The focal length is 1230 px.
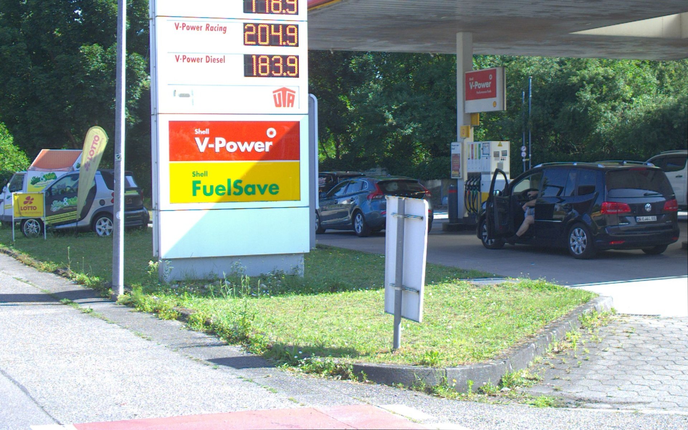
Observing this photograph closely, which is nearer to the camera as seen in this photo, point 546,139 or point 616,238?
point 616,238

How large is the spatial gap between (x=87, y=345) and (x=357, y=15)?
15.8 meters

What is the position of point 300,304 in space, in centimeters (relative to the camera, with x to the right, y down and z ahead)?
(-47, 106, 1390)

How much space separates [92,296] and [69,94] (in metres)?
29.3

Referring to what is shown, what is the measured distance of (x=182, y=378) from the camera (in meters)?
9.52

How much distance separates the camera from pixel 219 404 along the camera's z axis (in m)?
8.43

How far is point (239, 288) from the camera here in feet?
50.4

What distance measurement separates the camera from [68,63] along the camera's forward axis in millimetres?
46975

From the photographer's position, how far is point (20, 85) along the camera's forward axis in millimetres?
44148

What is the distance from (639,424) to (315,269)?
830 centimetres

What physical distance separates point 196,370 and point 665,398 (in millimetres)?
3769

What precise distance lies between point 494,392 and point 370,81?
38.0 meters

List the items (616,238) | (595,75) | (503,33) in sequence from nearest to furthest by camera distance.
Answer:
(616,238) < (503,33) < (595,75)

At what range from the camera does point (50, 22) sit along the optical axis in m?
44.4

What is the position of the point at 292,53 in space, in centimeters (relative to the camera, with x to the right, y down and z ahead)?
(-64, -203, 1597)

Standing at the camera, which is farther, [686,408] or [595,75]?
[595,75]

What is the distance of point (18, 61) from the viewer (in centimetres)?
4399

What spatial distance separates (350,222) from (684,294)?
45.5 feet

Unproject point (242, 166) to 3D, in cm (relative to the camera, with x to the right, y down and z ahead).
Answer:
(-127, -56, 1582)

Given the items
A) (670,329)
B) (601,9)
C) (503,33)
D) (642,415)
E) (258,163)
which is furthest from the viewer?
(503,33)

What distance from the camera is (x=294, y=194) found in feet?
52.8

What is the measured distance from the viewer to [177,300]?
1430 cm

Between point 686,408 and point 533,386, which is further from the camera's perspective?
point 533,386
